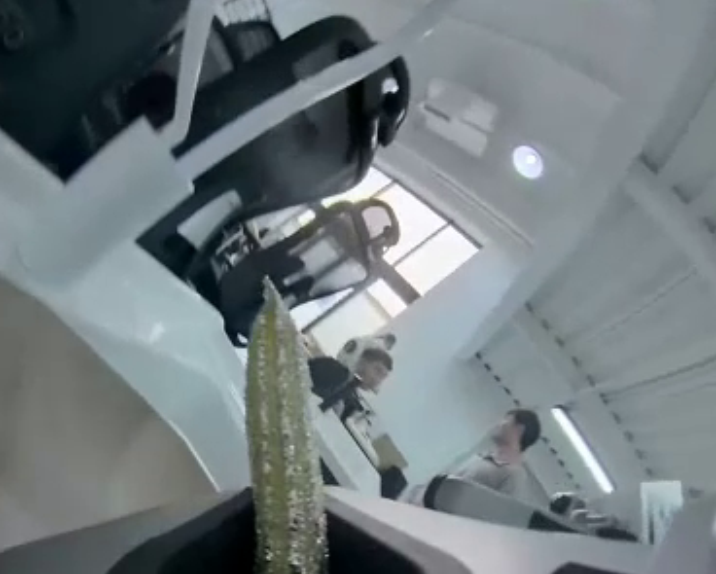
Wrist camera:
Q: What's the camera's distance to the point at 446,224?
A: 5.85 m
Q: Guess how far the point at 72,203 is from the lens.
A: 0.12 m
Q: Which is further off, the point at 392,154 or the point at 415,312?
A: the point at 392,154
Q: So is the point at 421,304 further from the camera than 3 m, would you say?
A: yes
Q: Tell me the distance from the camera to the point at 450,316.
A: 4.94 m
Q: quick q: the point at 547,394 under 2 m from the cam?
A: no
